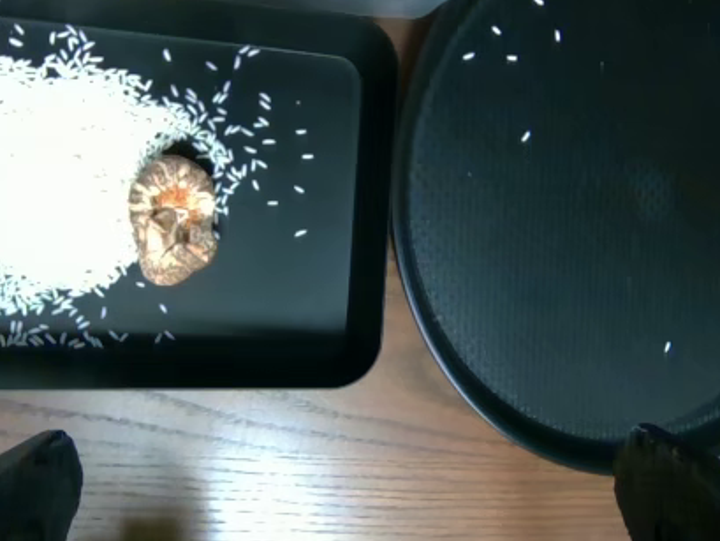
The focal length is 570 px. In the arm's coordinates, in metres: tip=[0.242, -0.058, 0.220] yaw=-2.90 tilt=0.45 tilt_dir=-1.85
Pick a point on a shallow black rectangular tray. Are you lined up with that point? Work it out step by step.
Shallow black rectangular tray: at (277, 314)
Where the gripper would land: (253, 287)
Gap right in the image: about 0.013 m
Gap up in the image: about -0.015 m
Image right, in the arm's axes = (cos(yaw), sin(yaw)) = (cos(-2.90), sin(-2.90)) = (-0.971, -0.239)
Image up, in the arm's axes = (-sin(yaw), cos(yaw)) = (0.239, -0.971)
Move = gap right * image right + gap up * image up = 0.013 * (-0.971, -0.239) + (-0.015) * (0.239, -0.971) = (-0.016, 0.011) m
Goal = tip + move = (0.242, -0.058) + (-0.016, 0.011) = (0.226, -0.047) m
Length of the move = sqrt((-0.016)^2 + 0.011^2) = 0.019 m
Lined up (within 0.02 m)? 0.019 < 0.02, so yes
